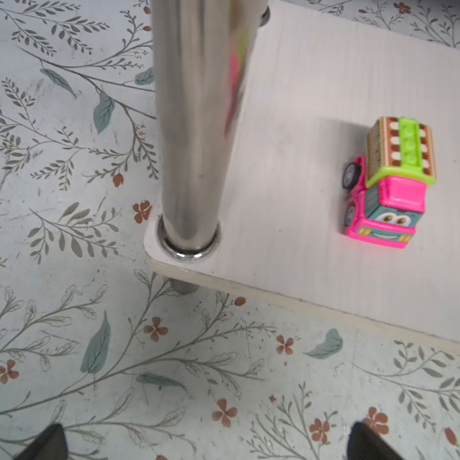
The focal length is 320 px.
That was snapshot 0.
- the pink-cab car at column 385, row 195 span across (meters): 0.040
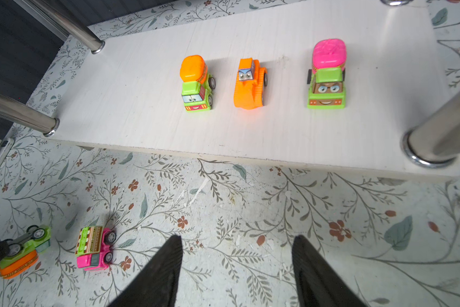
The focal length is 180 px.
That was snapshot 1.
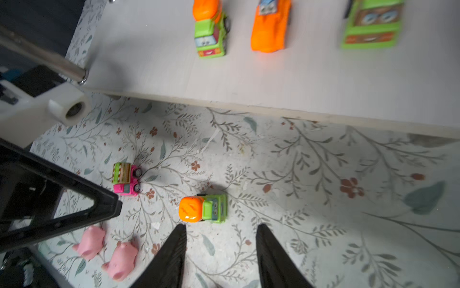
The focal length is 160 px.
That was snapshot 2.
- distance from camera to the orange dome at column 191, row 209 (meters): 0.179
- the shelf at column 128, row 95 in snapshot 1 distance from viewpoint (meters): 0.258
